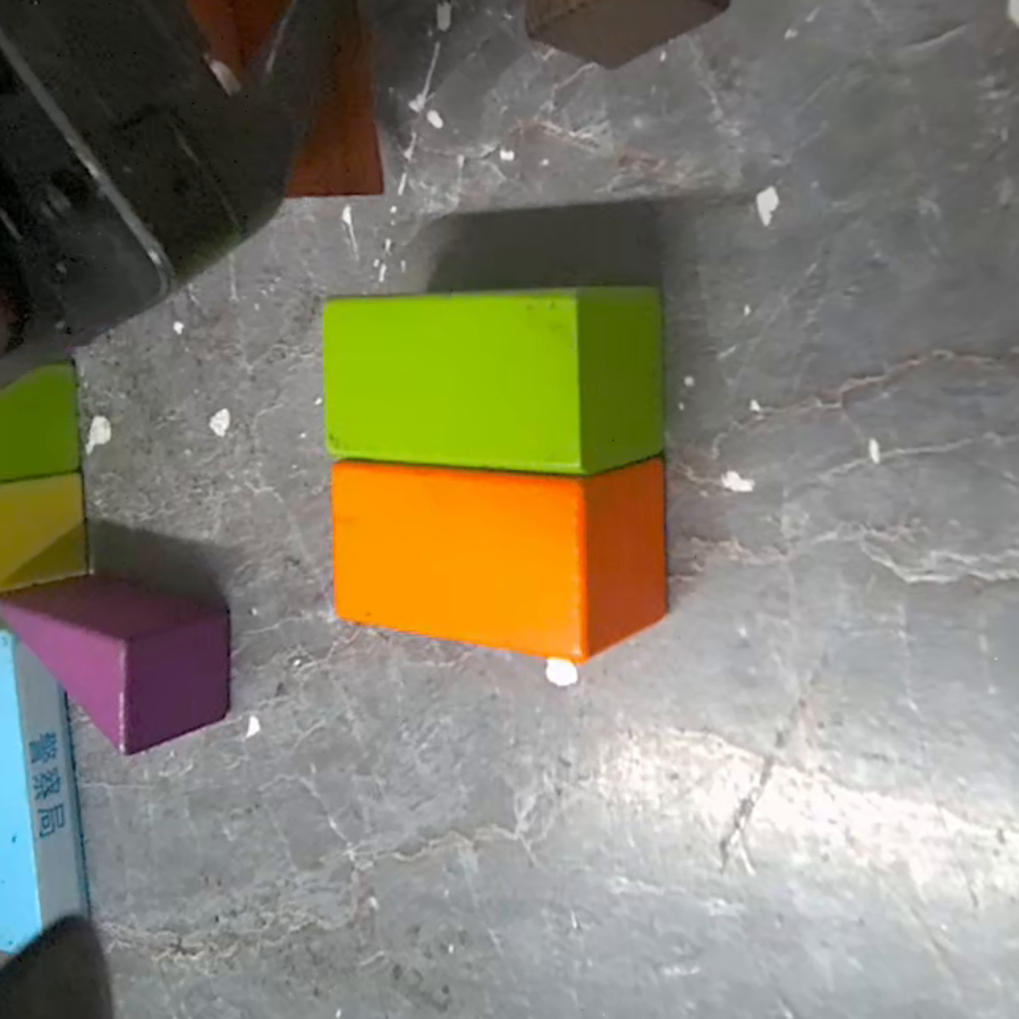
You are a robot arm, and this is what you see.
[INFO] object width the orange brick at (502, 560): 1.1 inches
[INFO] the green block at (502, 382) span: 2.6 inches
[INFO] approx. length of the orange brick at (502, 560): 2.5 inches
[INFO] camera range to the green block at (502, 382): 7.3 inches
